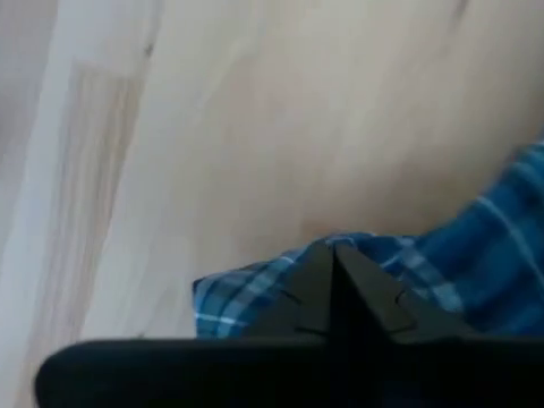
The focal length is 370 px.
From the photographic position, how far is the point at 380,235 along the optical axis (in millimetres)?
185

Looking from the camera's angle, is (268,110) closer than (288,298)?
No

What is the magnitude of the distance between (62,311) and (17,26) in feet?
0.461

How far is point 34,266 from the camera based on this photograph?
192mm

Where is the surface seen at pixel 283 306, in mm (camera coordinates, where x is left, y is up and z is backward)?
(-2, -19, -68)

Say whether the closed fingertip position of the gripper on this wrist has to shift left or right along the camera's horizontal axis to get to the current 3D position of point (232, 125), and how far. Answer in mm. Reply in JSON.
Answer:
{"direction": "left", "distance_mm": 35}

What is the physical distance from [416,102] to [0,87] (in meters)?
0.202

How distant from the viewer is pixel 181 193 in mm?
186

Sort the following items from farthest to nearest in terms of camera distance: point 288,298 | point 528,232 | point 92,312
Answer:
point 92,312 → point 528,232 → point 288,298

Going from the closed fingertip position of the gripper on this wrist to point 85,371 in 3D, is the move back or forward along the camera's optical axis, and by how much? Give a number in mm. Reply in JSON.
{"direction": "back", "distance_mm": 72}

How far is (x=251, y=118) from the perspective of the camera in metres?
0.181

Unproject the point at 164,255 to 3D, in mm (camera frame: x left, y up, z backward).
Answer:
(54, -26, -189)

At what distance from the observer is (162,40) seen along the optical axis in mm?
178

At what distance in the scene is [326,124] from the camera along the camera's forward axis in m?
0.180

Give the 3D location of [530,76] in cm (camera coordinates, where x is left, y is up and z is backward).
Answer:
(-12.9, 6.4, -17.5)

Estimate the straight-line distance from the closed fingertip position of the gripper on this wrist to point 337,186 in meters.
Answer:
0.081

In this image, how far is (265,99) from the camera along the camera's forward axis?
18.0 centimetres

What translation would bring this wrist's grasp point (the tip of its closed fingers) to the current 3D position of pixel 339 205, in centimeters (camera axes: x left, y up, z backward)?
(-1.7, 1.8, -7.5)

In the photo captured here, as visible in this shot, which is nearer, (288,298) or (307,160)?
(288,298)

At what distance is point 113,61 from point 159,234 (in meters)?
0.086

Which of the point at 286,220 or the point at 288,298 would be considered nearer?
the point at 288,298

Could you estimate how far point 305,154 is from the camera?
0.182 metres

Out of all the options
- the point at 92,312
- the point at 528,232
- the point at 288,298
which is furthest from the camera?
the point at 92,312

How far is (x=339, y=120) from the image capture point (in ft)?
0.591

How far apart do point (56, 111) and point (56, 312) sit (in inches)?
3.98

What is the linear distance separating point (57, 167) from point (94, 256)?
48 mm

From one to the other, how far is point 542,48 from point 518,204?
0.275 ft
